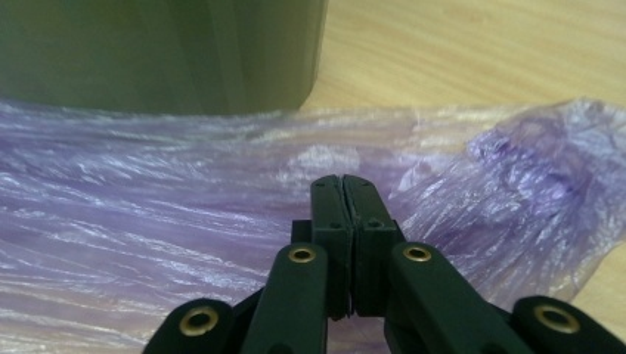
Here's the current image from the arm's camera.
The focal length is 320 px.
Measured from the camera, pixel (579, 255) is 4.0 in away.
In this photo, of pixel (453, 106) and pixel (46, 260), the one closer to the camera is pixel (46, 260).
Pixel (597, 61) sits 7.9 in from the camera.
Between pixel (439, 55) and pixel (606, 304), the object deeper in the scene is pixel (439, 55).
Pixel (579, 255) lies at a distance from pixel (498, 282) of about 1.1 in.
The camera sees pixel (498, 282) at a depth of 3.9 in.
